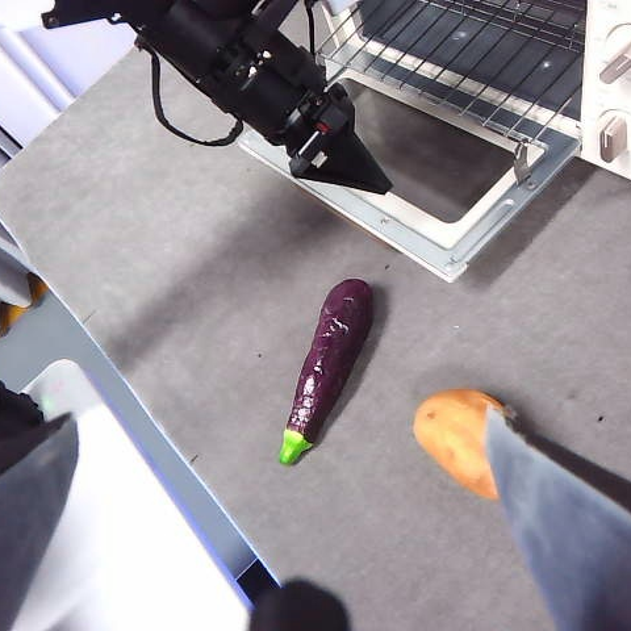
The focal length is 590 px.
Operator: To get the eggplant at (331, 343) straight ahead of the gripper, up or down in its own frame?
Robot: down
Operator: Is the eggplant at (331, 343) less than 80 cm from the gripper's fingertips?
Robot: yes
